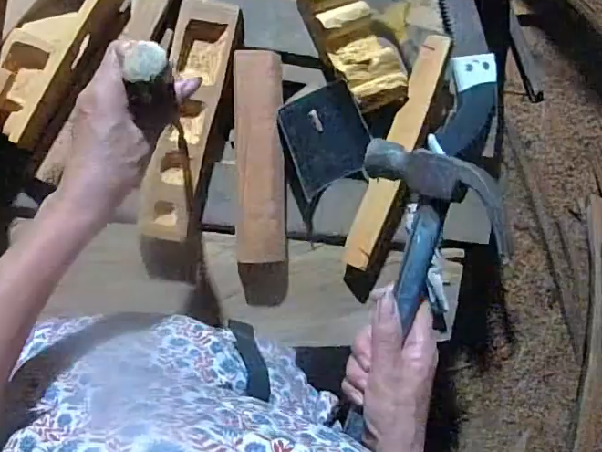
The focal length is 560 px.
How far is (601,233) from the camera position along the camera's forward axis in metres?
1.53

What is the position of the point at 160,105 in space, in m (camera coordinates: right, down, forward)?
(-0.091, -0.081, 0.359)

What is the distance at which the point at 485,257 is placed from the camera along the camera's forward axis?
1.50 meters

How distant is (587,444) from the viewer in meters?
1.45

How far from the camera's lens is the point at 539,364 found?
1.52 metres

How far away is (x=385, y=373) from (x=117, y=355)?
0.614 feet

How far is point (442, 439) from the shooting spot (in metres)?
1.50

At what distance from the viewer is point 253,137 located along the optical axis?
0.56 m

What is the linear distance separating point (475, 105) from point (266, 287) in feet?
1.11

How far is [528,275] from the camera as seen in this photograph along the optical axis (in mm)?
1533

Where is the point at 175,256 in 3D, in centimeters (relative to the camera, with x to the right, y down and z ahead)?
(-12.7, 3.0, 56.0)

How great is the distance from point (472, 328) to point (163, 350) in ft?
4.07

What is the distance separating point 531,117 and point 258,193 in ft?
3.98

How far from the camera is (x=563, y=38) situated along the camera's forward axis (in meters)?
1.57

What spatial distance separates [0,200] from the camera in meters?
0.51

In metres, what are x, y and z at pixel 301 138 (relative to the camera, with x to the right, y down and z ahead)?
(0.002, -0.093, 0.599)
